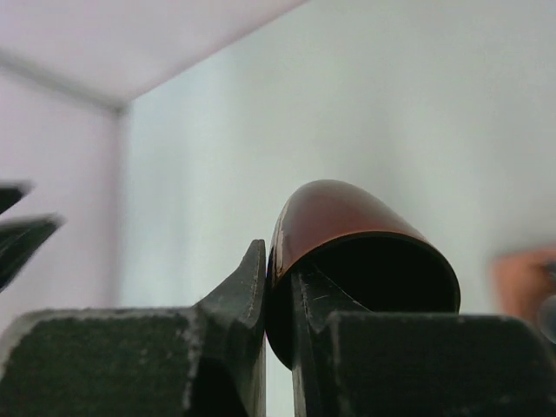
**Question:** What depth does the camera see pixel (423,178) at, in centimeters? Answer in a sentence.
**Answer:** The distance between the lens and pixel (423,178) is 44.9 centimeters.

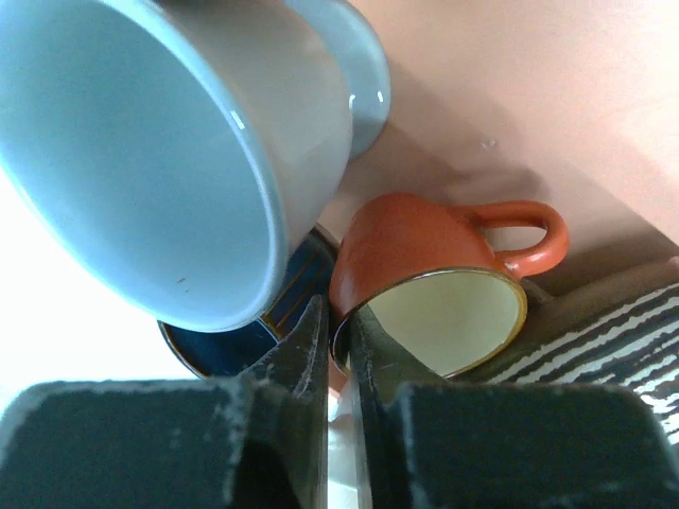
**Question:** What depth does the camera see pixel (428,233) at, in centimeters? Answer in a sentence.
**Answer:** The distance between the lens and pixel (428,233) is 13.1 centimeters.

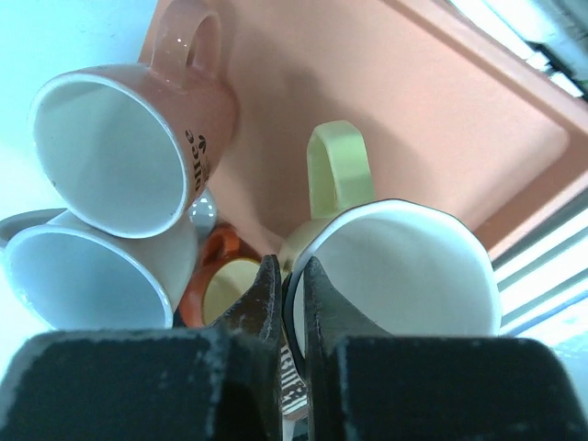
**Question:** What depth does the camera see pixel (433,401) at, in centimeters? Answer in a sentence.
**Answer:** The distance between the lens and pixel (433,401) is 3.1 centimeters.

